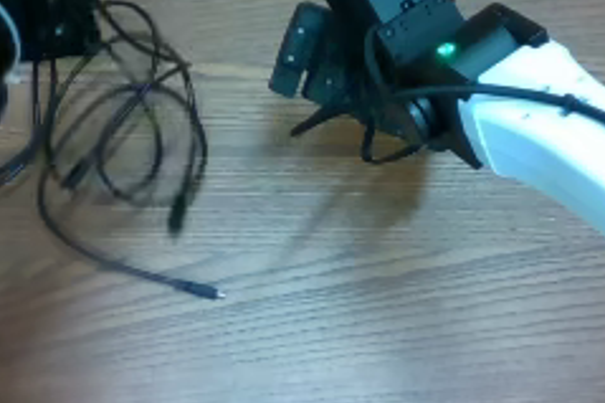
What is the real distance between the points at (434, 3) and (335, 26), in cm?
12.6
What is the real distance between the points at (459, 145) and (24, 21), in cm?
24.5
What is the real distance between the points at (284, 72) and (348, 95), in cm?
4.9
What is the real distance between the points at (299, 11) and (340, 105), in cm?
7.2
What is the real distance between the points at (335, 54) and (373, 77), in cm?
6.2
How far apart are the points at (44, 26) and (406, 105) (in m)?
0.20
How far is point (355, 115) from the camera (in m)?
0.80
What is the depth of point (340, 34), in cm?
79.7
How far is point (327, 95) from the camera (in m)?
0.80
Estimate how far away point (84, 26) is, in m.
0.56
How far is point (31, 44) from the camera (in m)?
0.57
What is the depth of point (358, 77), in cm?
77.3
